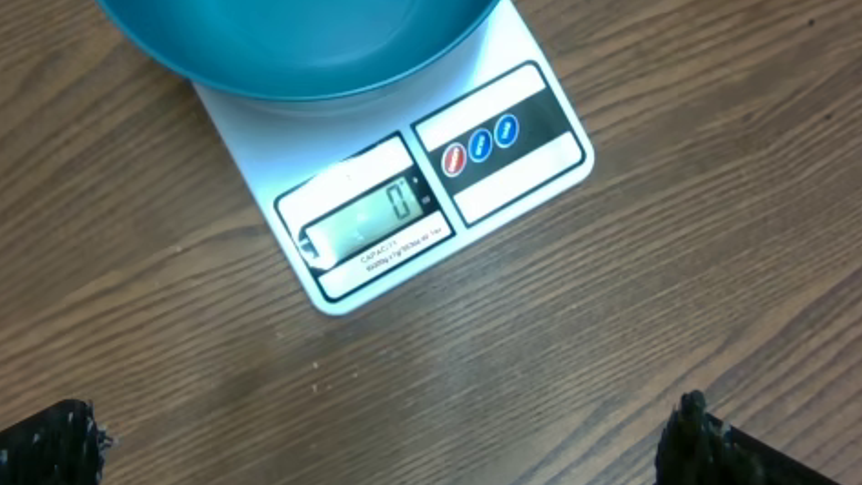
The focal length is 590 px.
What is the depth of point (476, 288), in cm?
29.0
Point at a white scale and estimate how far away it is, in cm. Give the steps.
Position in the image: (392, 170)
Opposite edges: (259, 206), (541, 54)
Apparent size = sqrt((541 - 259)^2 + (206 - 54)^2) = 320 px
Real size: about 15.1 cm
Depth = focal length * real size / apparent size = 590 * 15.1 / 320 = 27.8 cm
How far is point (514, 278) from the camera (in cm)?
29.0
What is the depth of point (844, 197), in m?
0.296
